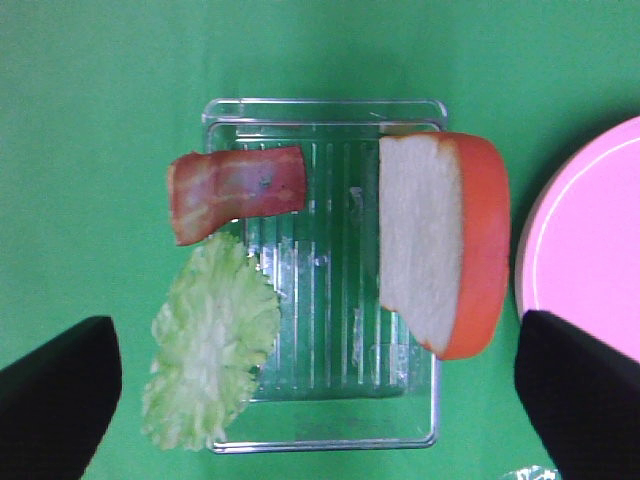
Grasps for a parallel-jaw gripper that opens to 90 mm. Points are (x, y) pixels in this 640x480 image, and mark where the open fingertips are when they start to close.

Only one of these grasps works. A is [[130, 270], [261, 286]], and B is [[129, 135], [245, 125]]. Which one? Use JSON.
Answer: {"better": "A", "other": "slips"}

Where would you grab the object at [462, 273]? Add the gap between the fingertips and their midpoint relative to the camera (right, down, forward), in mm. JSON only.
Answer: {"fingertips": [[139, 233], [253, 225]], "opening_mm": 59, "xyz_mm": [-64, 6, 259]}

